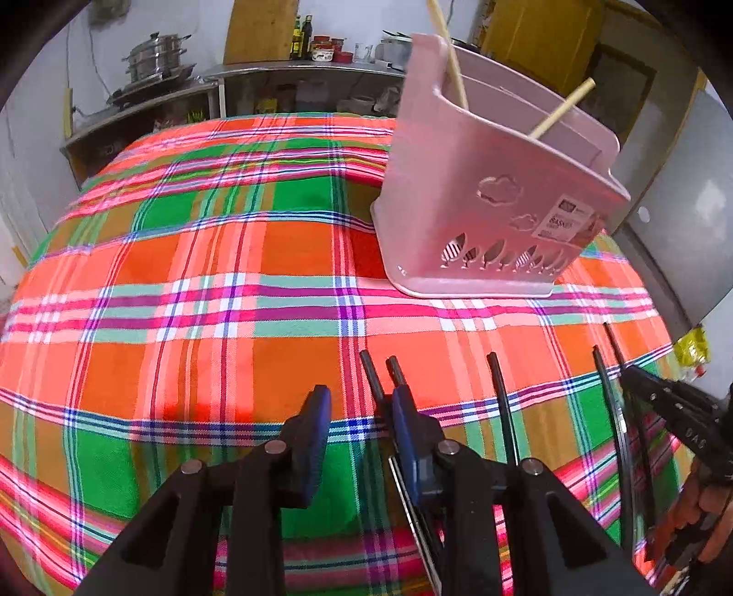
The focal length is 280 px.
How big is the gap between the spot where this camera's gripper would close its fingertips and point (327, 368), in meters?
0.02

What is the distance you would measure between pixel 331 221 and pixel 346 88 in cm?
142.9

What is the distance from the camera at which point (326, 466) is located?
10.9cm

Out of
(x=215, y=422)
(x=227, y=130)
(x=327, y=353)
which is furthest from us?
(x=227, y=130)

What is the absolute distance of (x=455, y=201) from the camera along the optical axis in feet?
0.38

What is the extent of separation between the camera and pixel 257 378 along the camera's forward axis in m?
0.12

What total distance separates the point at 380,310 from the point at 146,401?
0.440 feet

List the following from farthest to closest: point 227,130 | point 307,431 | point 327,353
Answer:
point 227,130, point 327,353, point 307,431

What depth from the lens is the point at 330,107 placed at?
3.740ft

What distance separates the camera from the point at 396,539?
9.5cm

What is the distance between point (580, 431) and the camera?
0.433 ft

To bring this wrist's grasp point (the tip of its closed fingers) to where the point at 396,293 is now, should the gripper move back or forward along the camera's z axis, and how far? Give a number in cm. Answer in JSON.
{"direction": "forward", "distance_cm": 3.6}

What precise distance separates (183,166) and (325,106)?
1300mm

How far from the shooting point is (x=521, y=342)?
161 mm

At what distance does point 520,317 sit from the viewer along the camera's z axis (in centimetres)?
17.2

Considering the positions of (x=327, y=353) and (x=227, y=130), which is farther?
(x=227, y=130)

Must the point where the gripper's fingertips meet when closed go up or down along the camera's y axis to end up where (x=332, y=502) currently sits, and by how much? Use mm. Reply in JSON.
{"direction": "down", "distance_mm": 42}

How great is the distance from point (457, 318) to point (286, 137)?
276 millimetres

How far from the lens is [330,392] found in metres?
0.12

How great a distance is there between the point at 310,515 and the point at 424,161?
0.544ft

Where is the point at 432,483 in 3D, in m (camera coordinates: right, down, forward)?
(0.019, 0.044, 0.065)

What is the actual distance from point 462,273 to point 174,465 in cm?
18.7

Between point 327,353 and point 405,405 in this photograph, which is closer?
point 405,405

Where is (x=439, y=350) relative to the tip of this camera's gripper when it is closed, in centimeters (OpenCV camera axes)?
(4.1, -1.8, 1.7)

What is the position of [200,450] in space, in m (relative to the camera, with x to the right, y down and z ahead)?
(-0.073, 0.058, 0.101)

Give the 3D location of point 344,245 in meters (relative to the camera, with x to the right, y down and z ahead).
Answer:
(-0.012, -0.048, 0.177)

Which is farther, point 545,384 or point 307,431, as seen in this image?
point 545,384
